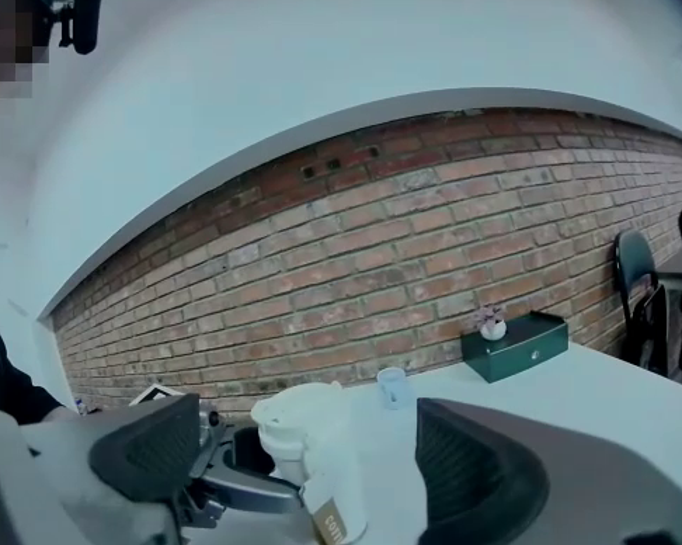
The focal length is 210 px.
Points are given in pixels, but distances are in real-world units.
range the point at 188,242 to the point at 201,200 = 6 inches
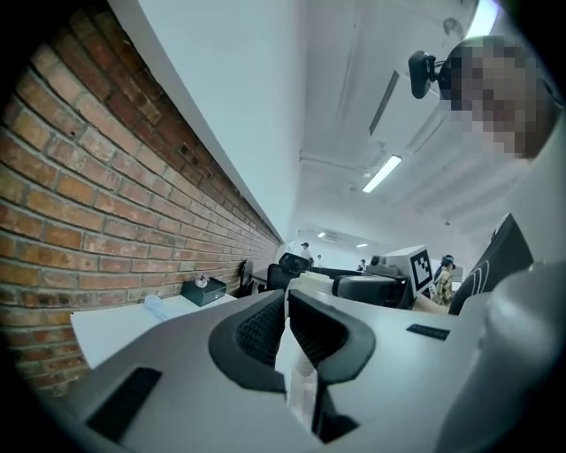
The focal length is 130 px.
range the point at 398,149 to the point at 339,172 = 48 inches
